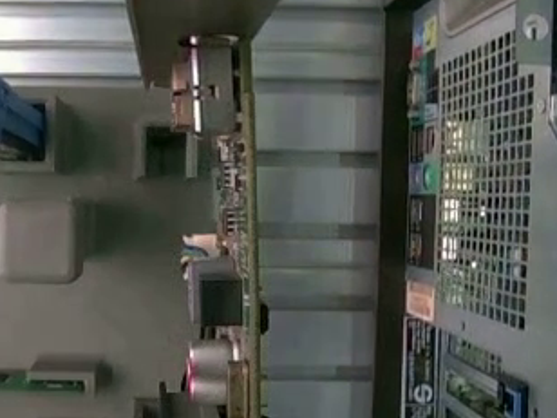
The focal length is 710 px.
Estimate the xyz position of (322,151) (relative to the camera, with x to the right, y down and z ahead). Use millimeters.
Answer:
(23, -31, 402)

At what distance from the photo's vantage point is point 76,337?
1.236 feet

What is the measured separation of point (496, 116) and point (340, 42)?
5.14 inches

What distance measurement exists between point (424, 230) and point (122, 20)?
0.194 m

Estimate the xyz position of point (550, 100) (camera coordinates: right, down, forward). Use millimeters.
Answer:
(90, -36, 258)

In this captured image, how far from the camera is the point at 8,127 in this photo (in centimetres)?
27.2

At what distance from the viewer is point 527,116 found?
0.272 m

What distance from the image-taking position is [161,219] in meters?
0.384

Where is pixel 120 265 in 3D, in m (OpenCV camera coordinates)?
(-0.086, 0.031, 0.381)

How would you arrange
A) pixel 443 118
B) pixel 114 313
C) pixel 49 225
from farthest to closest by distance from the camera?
pixel 114 313 > pixel 443 118 > pixel 49 225

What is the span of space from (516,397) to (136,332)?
0.200 metres

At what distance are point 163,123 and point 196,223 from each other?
0.210ft

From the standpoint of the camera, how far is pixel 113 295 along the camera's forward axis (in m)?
0.380

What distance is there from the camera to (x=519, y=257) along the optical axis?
0.898ft

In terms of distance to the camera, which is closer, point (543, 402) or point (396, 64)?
point (543, 402)

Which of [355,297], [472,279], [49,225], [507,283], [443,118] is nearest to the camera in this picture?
[49,225]

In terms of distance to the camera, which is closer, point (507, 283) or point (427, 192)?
point (507, 283)

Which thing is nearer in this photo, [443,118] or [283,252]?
[443,118]

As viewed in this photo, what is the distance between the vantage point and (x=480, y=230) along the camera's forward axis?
1.009 ft

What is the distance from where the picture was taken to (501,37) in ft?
0.962

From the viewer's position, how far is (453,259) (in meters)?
0.333

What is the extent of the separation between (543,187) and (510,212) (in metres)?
0.027

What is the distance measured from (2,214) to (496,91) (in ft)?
0.641
